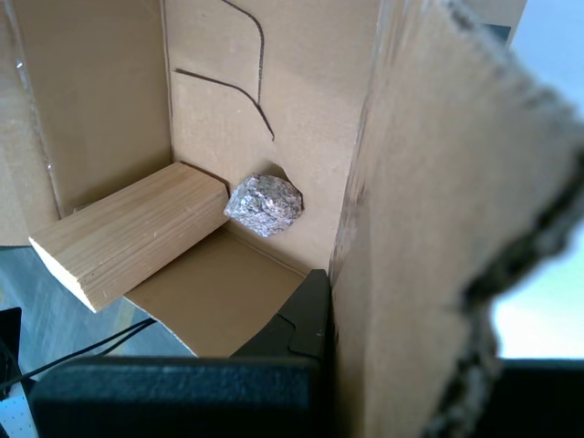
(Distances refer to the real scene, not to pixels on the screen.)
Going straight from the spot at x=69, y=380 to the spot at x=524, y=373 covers 4 cm.
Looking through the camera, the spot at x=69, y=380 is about 3 cm away.
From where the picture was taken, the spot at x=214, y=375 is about 3 cm away.
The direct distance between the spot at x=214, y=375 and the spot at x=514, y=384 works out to 3 cm.
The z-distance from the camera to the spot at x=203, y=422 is 3 cm.
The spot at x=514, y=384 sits 3 cm from the camera.
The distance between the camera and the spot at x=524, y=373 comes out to 3 cm.
